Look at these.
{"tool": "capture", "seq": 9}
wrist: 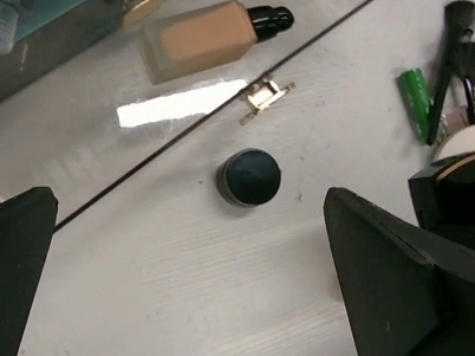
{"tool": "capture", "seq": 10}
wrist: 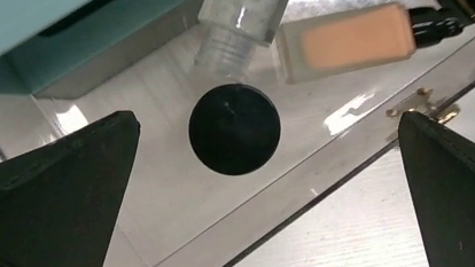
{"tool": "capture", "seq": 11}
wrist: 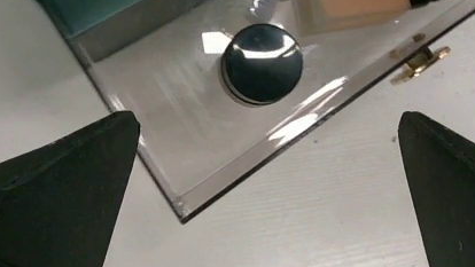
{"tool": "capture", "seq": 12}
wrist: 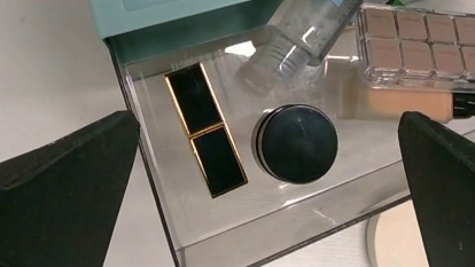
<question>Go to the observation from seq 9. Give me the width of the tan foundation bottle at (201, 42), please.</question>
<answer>Somewhere near 3.9 centimeters.</answer>
